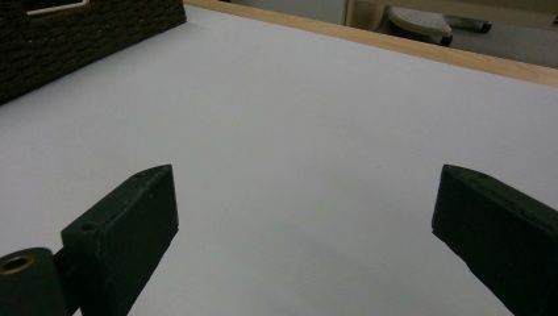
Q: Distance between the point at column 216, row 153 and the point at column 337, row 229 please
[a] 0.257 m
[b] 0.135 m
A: b
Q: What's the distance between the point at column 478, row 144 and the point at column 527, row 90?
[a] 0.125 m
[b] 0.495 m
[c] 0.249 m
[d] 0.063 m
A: a
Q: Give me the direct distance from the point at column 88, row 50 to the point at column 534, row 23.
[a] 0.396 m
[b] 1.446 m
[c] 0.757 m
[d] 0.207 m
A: b
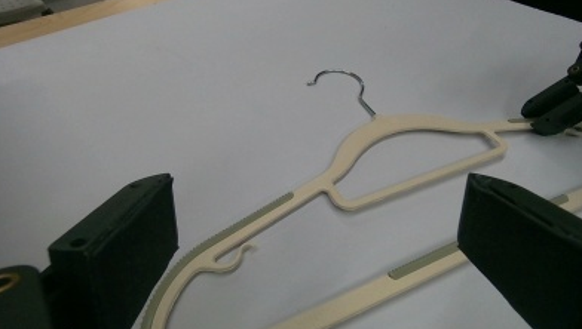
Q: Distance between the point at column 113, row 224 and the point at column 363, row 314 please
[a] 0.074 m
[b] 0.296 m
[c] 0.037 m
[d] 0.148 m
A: d
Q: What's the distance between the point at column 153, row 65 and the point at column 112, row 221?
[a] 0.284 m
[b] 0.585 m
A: a
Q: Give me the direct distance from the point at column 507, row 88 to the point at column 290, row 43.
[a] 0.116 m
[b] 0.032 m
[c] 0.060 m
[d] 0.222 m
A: d
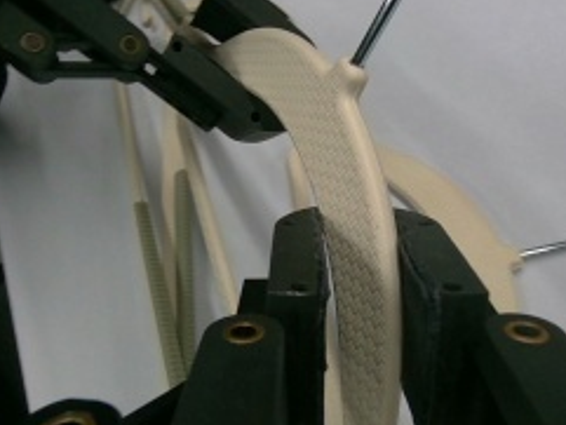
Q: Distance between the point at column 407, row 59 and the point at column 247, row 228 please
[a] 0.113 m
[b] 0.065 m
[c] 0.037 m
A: a
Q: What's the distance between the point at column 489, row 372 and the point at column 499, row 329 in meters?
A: 0.006 m
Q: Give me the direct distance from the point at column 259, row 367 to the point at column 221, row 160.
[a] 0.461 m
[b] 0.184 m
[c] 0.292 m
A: b
